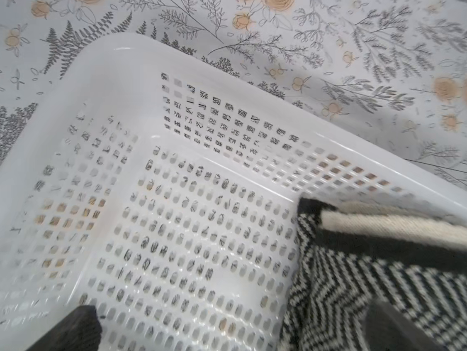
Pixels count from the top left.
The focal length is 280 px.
How far off is the fabric @ (360,264) from the hand's fingertips?
(a) 0.151m (b) 0.302m

a

